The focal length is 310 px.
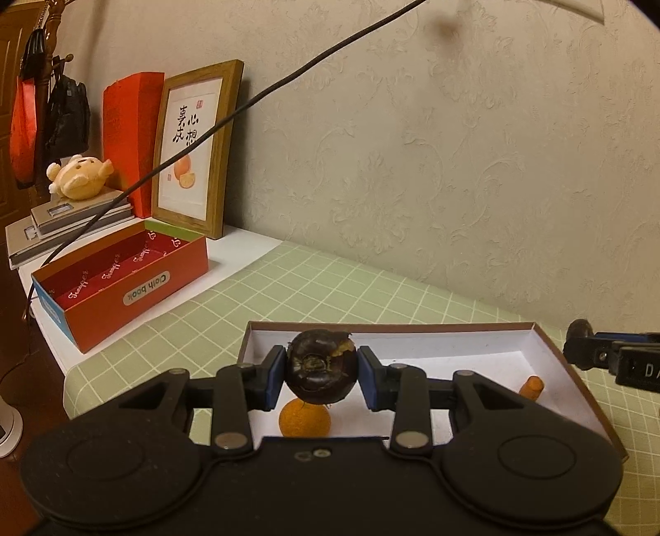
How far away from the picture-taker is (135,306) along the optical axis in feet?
1.08

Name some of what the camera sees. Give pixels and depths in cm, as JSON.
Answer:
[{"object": "orange fruit", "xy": [304, 421], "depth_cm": 20.4}, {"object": "red open carton", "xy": [124, 285], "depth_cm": 30.5}, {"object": "dark round fruit", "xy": [321, 371], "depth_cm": 13.0}, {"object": "shallow white box", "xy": [413, 336], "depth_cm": 29.4}, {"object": "green checked tablecloth", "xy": [330, 289], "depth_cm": 41.9}, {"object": "plush toy", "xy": [78, 177], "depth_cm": 54.1}]

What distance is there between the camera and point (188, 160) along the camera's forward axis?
1.803ft

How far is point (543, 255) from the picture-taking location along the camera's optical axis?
36.4 centimetres

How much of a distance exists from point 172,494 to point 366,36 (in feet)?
1.74

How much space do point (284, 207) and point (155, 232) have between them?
24.3 cm

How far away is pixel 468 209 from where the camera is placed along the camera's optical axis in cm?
40.2

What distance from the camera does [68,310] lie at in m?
0.24

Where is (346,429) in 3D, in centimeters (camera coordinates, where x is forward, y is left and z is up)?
(23.1, -1.9, -12.4)

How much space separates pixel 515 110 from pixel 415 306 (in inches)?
12.28

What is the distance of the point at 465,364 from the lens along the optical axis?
0.986 feet

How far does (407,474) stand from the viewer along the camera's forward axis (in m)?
0.05

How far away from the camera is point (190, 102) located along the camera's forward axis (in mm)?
514

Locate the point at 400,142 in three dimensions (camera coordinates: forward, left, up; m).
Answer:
(0.412, -0.115, 0.205)

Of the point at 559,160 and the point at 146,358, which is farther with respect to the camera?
the point at 559,160

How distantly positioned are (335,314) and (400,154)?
0.837ft

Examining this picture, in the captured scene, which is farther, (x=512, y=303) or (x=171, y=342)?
(x=512, y=303)

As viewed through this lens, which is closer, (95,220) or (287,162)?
(95,220)
